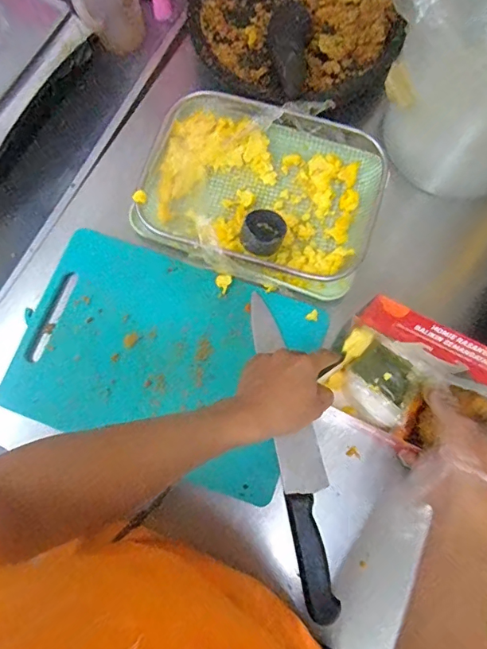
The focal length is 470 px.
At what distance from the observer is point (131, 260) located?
61.0 cm

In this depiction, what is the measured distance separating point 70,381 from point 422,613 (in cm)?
43.1

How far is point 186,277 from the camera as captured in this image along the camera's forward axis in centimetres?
60.3

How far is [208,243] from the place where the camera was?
1.849ft

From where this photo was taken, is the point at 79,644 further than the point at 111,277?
No

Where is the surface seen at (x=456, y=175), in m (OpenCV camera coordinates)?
(0.279, -0.196, 0.621)

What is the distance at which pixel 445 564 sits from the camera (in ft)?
1.274

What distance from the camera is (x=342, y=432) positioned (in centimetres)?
56.4

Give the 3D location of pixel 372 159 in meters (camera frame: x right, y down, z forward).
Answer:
(0.169, -0.216, 0.620)

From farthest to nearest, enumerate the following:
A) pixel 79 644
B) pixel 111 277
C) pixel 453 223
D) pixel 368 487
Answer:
pixel 453 223, pixel 111 277, pixel 368 487, pixel 79 644

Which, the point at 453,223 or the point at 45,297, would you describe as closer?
the point at 45,297

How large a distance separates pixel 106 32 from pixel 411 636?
31.15 inches

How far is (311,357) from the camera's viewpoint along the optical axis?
487 mm

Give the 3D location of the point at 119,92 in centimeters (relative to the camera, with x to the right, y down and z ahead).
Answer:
(-18.3, -34.2, 69.8)

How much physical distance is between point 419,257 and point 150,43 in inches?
21.23

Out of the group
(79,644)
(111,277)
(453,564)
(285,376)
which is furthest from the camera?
(111,277)

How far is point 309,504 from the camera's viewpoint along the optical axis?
53.5 cm

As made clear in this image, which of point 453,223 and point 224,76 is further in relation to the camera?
point 453,223

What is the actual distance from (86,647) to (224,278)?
0.432m

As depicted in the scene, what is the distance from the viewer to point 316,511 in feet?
1.745

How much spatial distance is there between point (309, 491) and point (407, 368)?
6.98 inches

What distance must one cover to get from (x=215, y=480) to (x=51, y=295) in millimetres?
310

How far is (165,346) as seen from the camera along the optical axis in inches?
22.94
